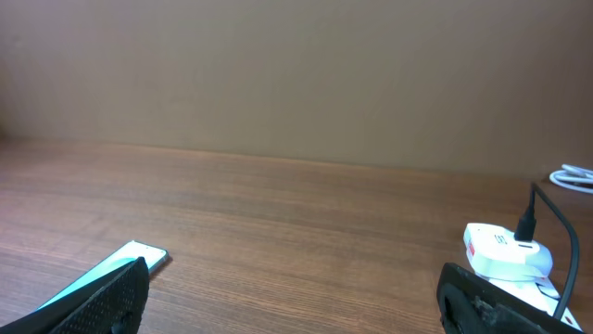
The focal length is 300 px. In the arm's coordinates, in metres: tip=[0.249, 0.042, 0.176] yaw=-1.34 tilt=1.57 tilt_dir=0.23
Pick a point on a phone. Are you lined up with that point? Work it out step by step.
Phone: pixel (134, 250)
Where the gripper would land, going straight down: below the image
Error right in the image ≈ -0.206 m
Error up in the image ≈ 0.227 m
Image right, in the arm's axes = (cos(yaw), sin(yaw)) = (cos(-1.34), sin(-1.34)) = (0.229, -0.973)
Image up, in the arm's axes = (-sin(yaw), cos(yaw)) = (0.973, 0.229)
Move = error right * image right + error up * image up = -0.206 * (0.229, -0.973) + 0.227 * (0.973, 0.229) = (0.174, 0.252) m
New position = tip + move = (0.249, 0.042) + (0.174, 0.252) = (0.423, 0.294) m
Distance to move = sqrt(0.174^2 + 0.252^2) = 0.306 m
Lined up (within 0.02 m)? 0.306 >= 0.02, so no
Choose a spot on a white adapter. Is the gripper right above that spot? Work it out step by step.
White adapter: pixel (505, 259)
Where the gripper would land, going straight down: below the image
Error right in the image ≈ 0.204 m
Error up in the image ≈ 0.157 m
Image right, in the arm's axes = (cos(yaw), sin(yaw)) = (cos(-1.34), sin(-1.34)) = (0.229, -0.973)
Image up, in the arm's axes = (-sin(yaw), cos(yaw)) = (0.973, 0.229)
Move = error right * image right + error up * image up = 0.204 * (0.229, -0.973) + 0.157 * (0.973, 0.229) = (0.199, -0.163) m
New position = tip + move = (0.249, 0.042) + (0.199, -0.163) = (0.448, -0.121) m
Distance to move = sqrt(0.199^2 + (-0.163)^2) = 0.257 m
Lined up (within 0.02 m)? 0.257 >= 0.02, so no
